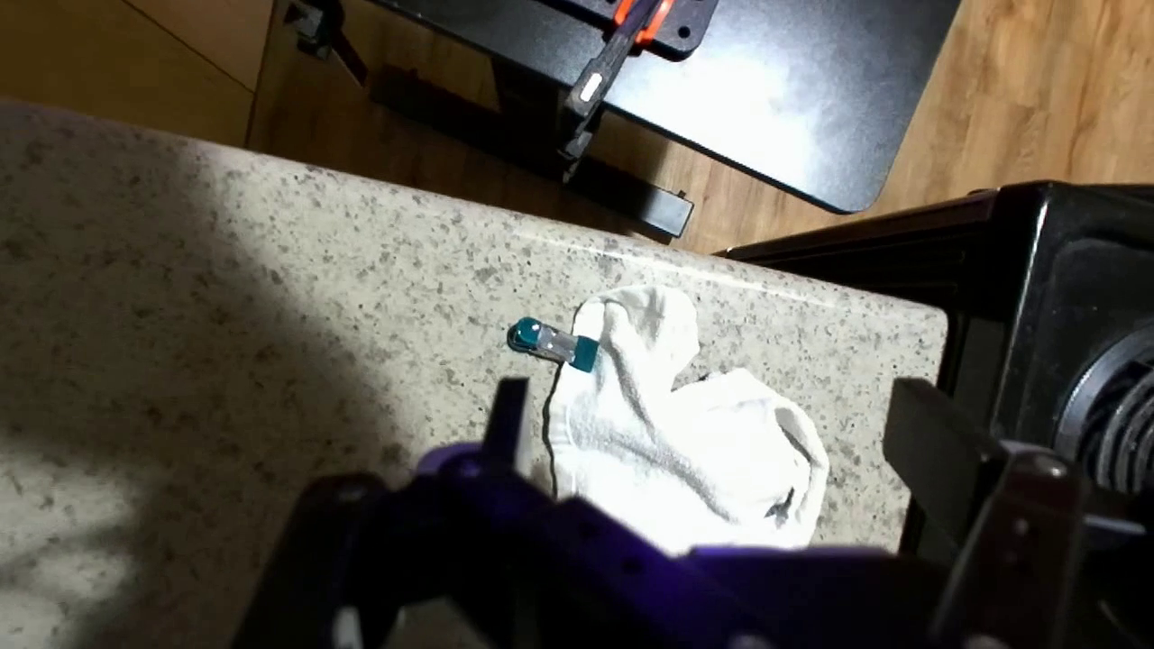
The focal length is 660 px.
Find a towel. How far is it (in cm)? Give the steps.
Location: (695, 458)
Edges: (556, 386), (827, 469)
Size in pixels = sqrt((827 - 556)^2 + (469 - 386)^2) = 283 px
Physical size: about 17.4 cm
Distance = focal length * physical size / size in pixels = 660 * 17.4 / 283 = 40.6 cm
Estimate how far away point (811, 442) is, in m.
0.396
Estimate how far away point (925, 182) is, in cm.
139.7
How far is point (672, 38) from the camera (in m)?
0.419
